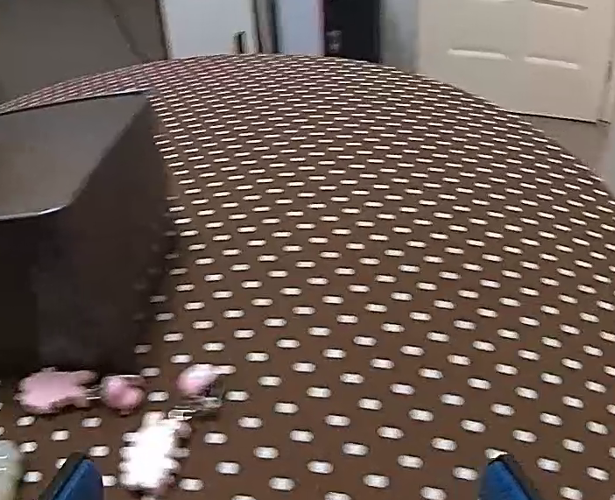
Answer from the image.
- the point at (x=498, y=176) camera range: 27cm.
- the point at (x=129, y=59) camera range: 214cm.
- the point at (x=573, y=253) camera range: 22cm.
